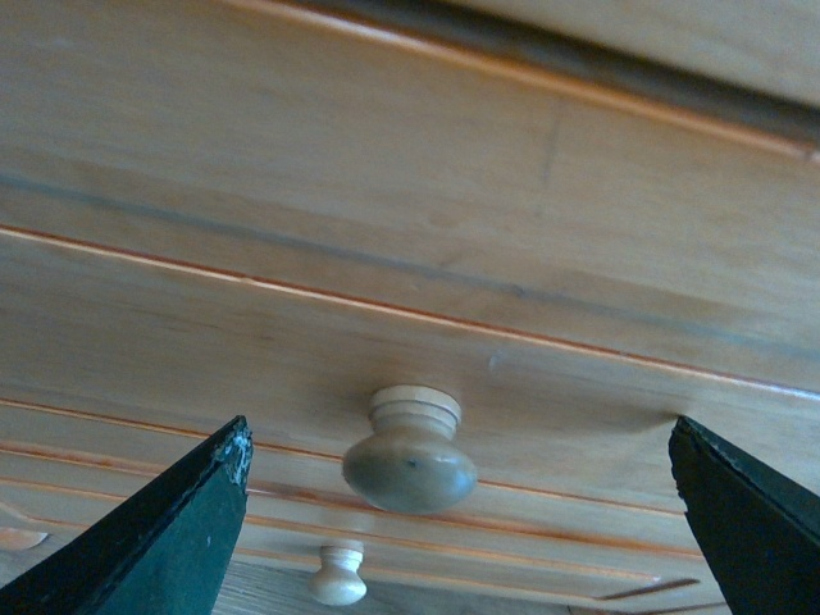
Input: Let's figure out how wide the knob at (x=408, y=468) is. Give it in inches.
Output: My estimate is 0.7 inches.
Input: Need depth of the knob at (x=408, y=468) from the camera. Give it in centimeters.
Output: Roughly 8.5 centimeters from the viewpoint.
